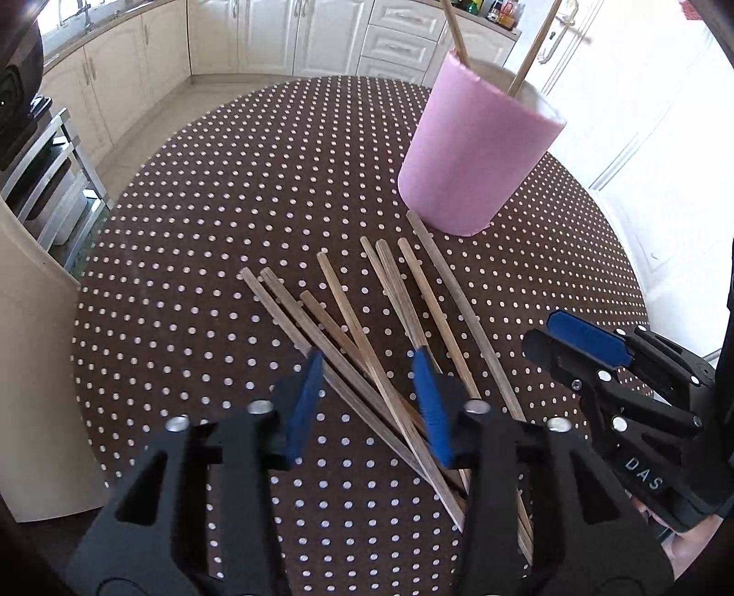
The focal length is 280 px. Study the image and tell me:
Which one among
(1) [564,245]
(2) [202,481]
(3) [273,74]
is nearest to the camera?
(2) [202,481]

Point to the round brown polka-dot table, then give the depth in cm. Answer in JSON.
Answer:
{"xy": [206, 206], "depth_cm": 16.7}

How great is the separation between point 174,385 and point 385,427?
112 mm

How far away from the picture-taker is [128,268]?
0.442 ft

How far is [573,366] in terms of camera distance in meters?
0.097

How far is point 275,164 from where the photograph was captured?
0.195 meters

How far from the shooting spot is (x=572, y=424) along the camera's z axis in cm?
15.1

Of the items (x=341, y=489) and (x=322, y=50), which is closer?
(x=341, y=489)

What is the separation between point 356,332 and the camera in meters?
0.148

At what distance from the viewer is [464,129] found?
4.94 inches

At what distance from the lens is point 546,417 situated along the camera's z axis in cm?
15.0

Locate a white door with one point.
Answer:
[642, 114]

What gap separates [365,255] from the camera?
17.6 cm

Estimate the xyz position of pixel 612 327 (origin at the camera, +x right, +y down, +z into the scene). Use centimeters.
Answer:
(23.7, 4.2, 20.2)

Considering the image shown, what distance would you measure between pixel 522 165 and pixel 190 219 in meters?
0.212

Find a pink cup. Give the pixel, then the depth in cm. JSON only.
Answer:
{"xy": [477, 151], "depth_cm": 13.3}

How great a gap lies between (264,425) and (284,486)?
0.072 meters

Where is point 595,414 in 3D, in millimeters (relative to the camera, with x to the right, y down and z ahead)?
(83, 48, 72)

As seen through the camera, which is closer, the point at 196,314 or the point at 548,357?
the point at 548,357

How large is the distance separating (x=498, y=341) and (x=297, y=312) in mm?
125
